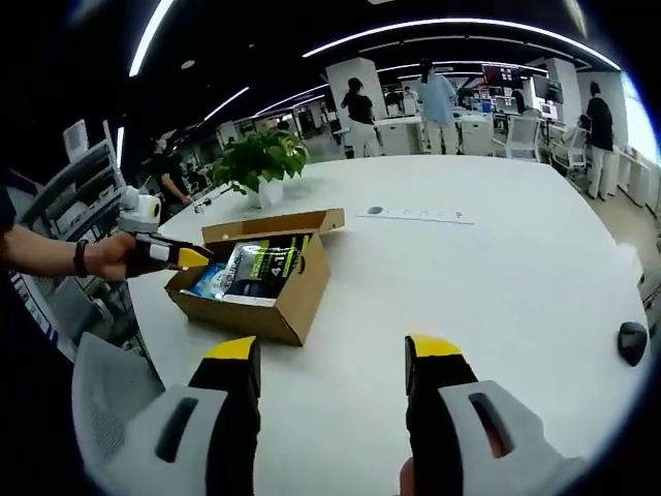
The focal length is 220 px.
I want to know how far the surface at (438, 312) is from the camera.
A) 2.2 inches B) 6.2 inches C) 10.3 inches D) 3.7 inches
C
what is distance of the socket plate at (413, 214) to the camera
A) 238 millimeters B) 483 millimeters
B
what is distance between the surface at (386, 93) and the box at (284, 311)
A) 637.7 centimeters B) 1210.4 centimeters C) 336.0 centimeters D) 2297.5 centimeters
A
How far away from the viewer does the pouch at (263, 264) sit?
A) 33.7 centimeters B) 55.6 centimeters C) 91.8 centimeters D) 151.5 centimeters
A
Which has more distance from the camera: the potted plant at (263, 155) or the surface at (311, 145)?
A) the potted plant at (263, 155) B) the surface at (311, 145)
B
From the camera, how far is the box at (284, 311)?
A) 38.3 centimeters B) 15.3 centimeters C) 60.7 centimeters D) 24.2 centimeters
D
